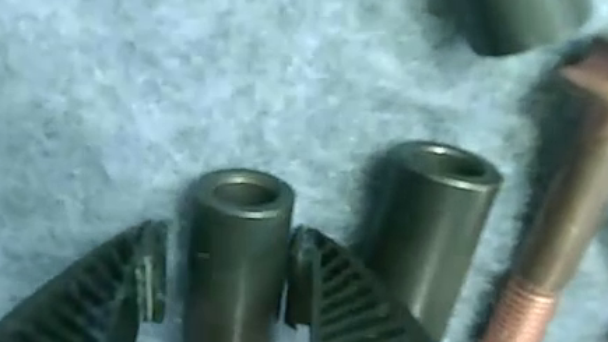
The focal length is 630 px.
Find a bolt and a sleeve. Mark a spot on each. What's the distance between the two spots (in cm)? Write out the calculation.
Bolt: pixel (566, 193), depth ≈ 10.5 cm
Sleeve: pixel (236, 292), depth ≈ 10.7 cm
Gap in the image plane ≈ 5.7 cm
Depth gap = 10.7 - 10.5 = 0.2 cm
Straight-line distance = √(gap in the image plane² + depth gap²) = √(5.7² + 0.2²) = 5.7 cm
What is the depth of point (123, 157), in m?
0.113
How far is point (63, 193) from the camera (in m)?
0.116
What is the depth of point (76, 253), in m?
0.121
